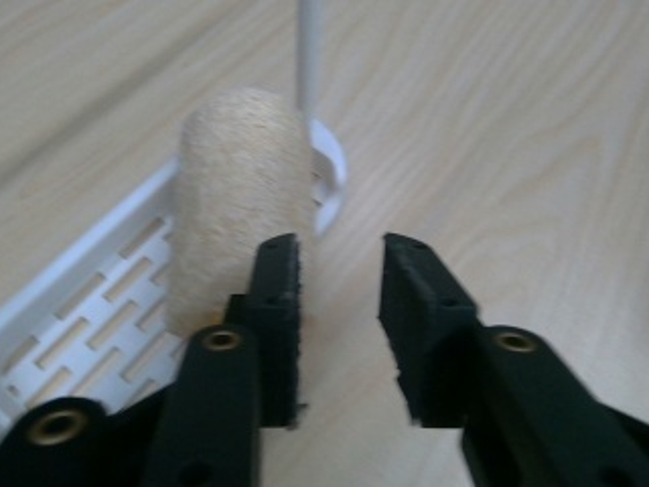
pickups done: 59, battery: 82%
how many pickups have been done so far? 59 pickups have been done.
Under 10 cm from the camera, the white slotted tray at [84, 325]? (Y/N) N
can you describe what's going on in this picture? a black two-fingered gripper is reaching over a light wood-grain surface. near its left finger there's a fuzzy beige roller with a thin grey rod beside it, and a white slotted tray sits at the left. the picture is a bit blurry.
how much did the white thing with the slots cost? can't tell from the photo
What distance is the point at [355, 270] from the camera at, in centimeters? 18.0 cm
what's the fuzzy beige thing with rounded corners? it looks like the fluffy roller of a paint roller.
